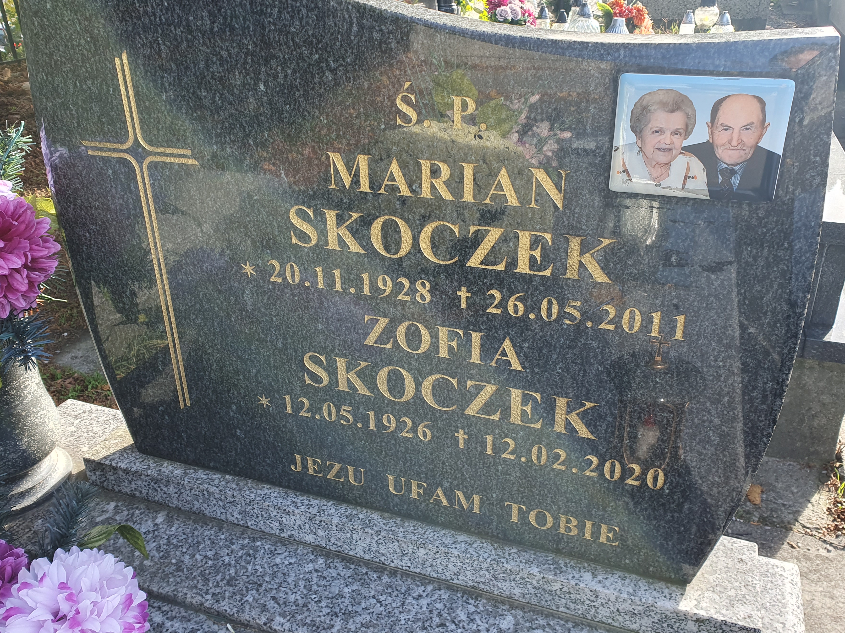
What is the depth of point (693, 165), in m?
0.669
